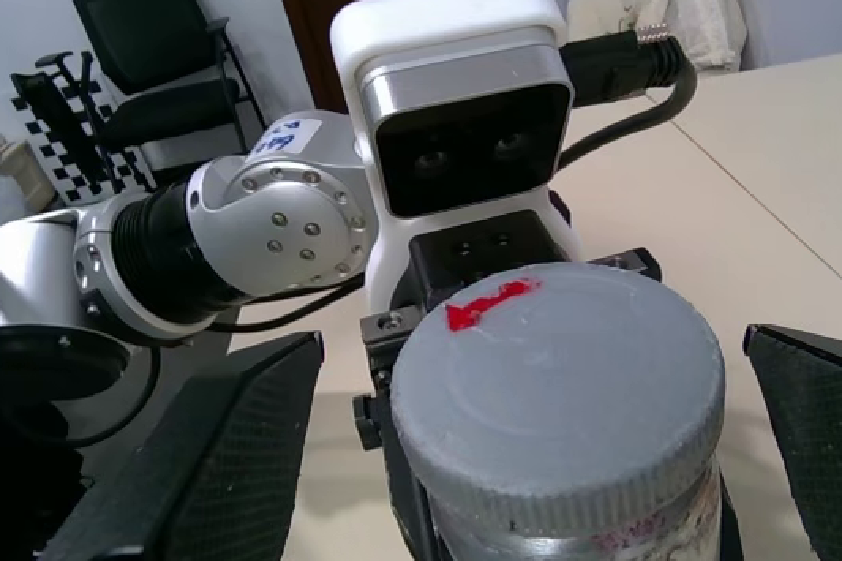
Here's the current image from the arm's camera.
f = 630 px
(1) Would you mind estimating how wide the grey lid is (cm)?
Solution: About 4.3 cm.
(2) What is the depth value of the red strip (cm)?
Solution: 9.4 cm, roughly.
